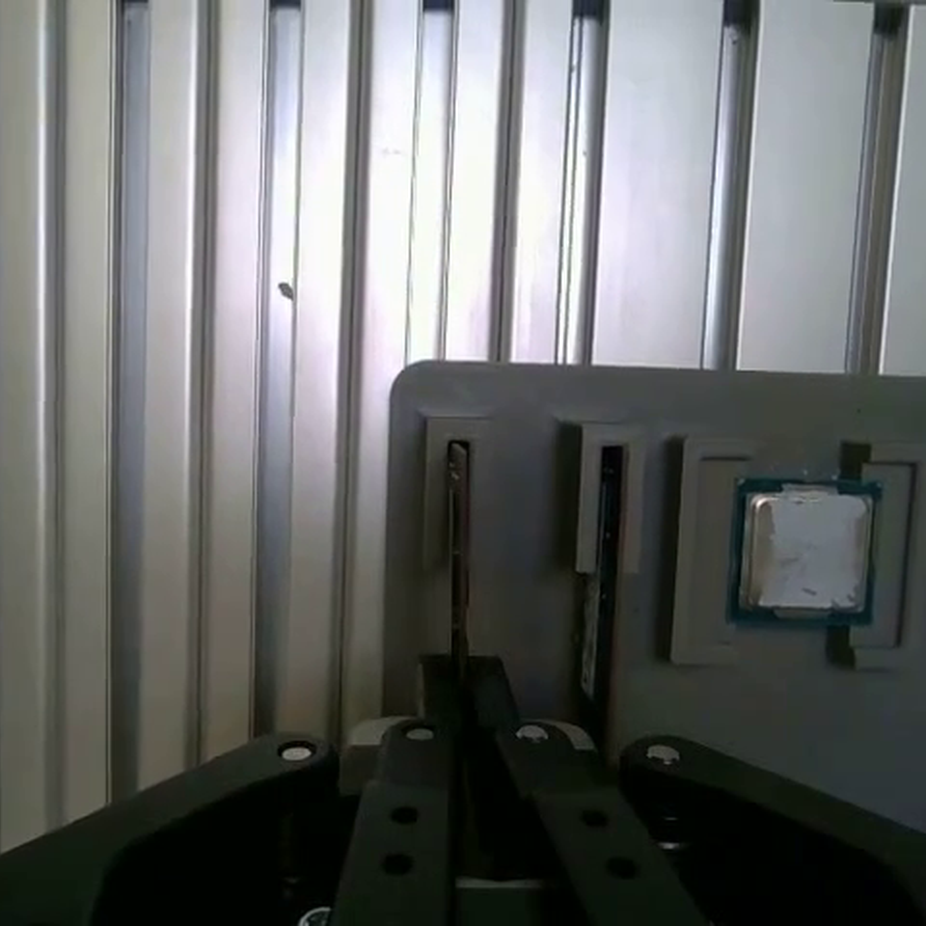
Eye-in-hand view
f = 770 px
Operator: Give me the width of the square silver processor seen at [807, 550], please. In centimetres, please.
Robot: 3.2
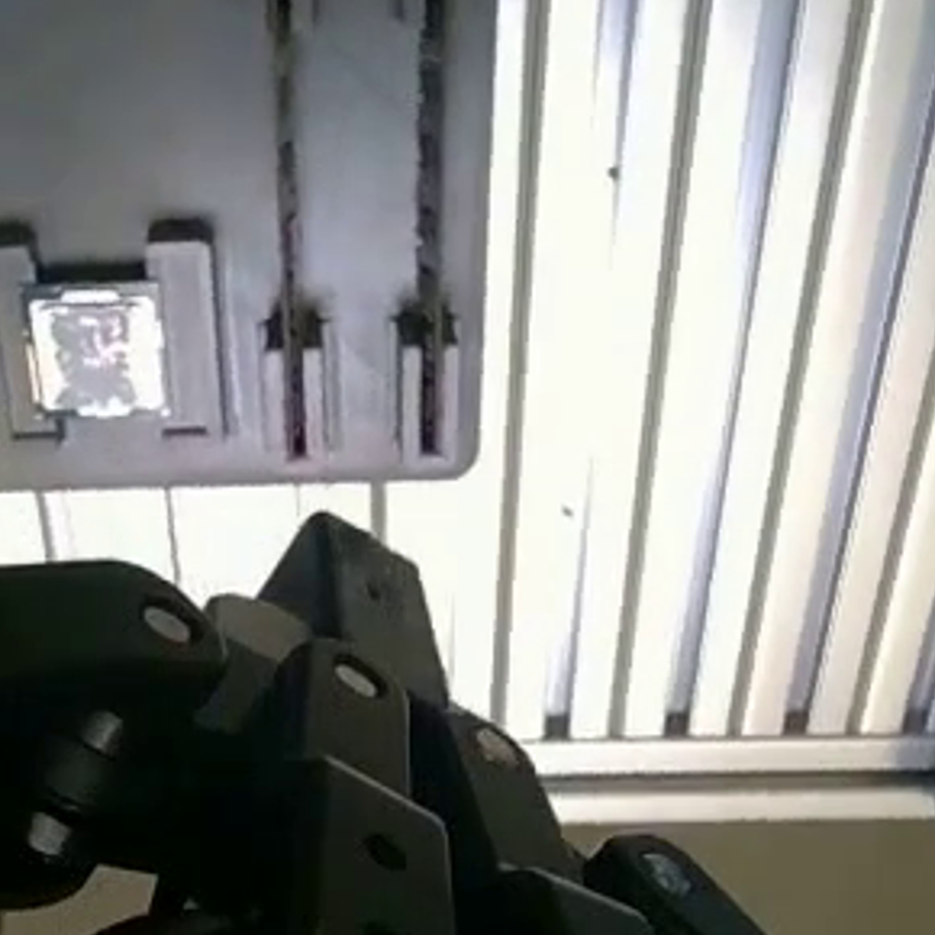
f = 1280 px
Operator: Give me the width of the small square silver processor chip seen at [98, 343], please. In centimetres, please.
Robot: 3.6
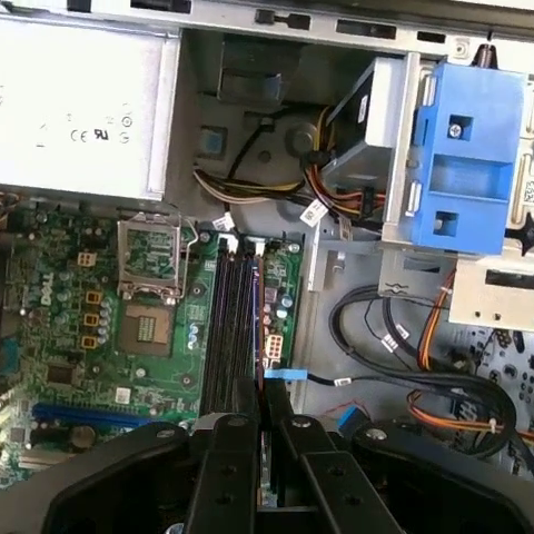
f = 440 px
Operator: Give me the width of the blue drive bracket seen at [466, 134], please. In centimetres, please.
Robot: 4.4
